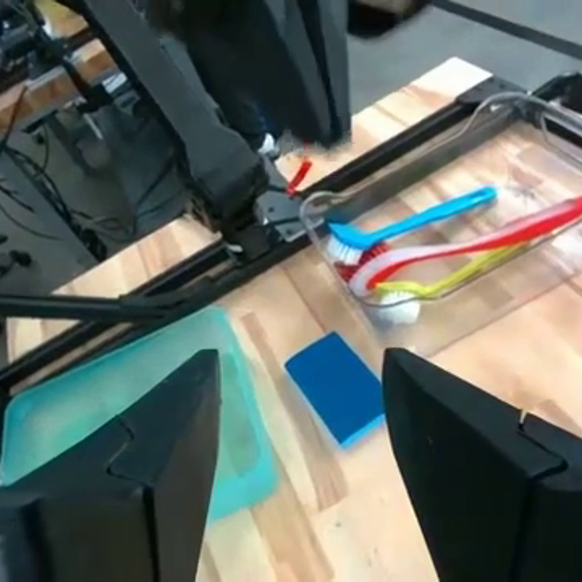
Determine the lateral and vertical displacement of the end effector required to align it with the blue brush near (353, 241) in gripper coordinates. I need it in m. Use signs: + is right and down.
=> [0.08, 0.09]
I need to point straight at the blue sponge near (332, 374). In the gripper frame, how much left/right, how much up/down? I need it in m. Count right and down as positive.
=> [0.06, 0.20]
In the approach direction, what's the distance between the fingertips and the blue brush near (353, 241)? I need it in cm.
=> 42
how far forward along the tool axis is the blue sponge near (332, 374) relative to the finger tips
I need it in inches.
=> 13
